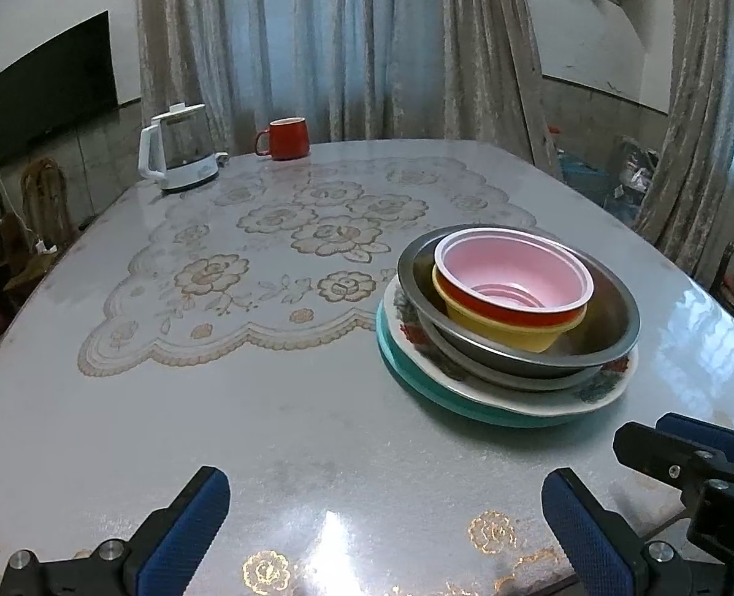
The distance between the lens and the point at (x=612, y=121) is 203.3 centimeters.
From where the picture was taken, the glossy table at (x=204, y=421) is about 23.8 centimeters away.
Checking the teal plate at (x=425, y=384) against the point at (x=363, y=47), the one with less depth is the teal plate at (x=425, y=384).
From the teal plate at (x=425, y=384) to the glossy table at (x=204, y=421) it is 15.7 centimeters.
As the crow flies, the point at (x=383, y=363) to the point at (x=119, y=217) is 65.4 centimeters.
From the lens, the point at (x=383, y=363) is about 28.0 centimeters away.
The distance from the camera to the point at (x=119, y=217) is 62.7 centimeters.
